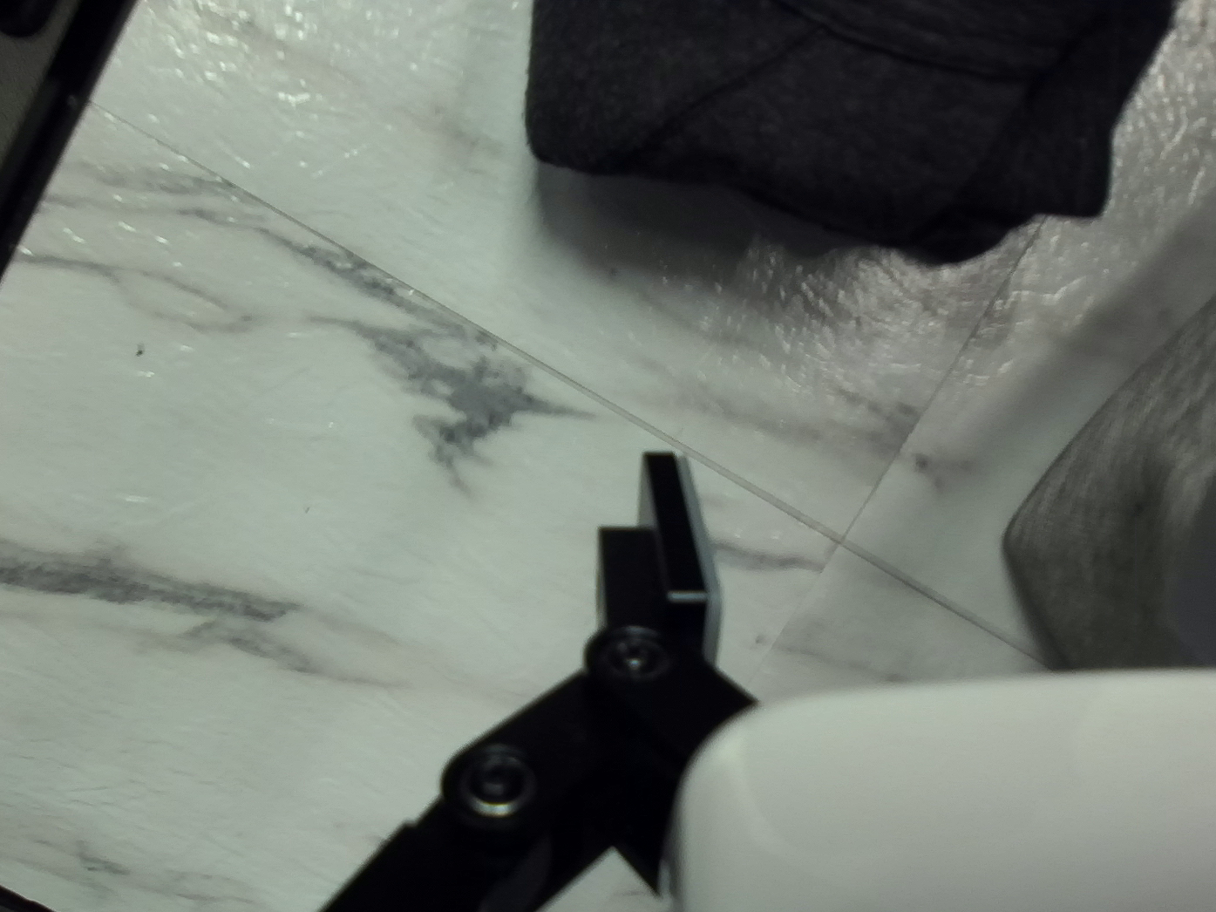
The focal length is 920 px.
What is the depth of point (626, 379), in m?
0.333
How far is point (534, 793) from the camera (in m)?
0.094
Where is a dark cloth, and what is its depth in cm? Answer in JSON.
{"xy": [903, 116], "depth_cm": 25.1}
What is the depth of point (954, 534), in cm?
35.8
